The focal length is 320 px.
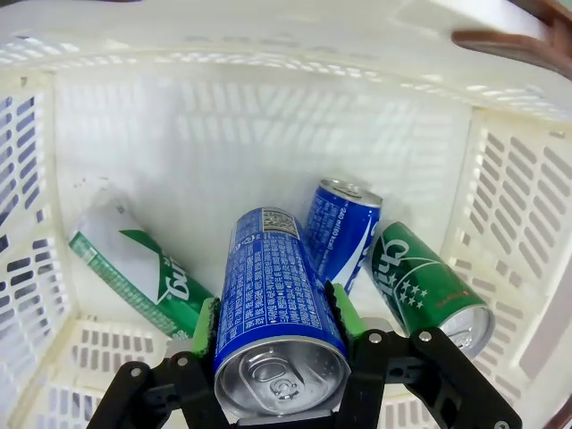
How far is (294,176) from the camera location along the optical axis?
0.821 feet

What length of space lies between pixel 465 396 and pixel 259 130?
0.694 ft

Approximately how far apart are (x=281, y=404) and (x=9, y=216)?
219mm

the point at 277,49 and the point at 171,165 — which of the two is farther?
the point at 171,165

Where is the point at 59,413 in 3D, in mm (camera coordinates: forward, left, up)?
(170, 172, -147)

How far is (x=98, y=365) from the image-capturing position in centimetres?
22.7

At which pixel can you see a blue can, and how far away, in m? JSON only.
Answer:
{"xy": [273, 290], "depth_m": 0.124}

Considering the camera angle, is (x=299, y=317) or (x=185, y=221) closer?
(x=299, y=317)

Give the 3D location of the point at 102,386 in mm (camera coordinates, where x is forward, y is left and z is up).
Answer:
(208, 148, -135)

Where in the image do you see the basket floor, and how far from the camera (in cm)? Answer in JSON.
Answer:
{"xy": [223, 179], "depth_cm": 24.7}

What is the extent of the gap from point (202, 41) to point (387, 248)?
19.3 cm

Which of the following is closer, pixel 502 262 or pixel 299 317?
pixel 299 317

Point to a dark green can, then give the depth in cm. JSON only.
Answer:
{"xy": [424, 281], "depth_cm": 19.3}

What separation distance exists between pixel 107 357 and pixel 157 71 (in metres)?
0.242

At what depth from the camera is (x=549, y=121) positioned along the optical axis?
0.155 metres

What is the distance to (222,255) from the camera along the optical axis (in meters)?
0.271

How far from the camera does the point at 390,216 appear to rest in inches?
10.59

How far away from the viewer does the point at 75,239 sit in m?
0.200

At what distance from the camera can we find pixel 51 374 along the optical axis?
201mm

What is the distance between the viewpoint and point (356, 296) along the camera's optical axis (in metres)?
0.296
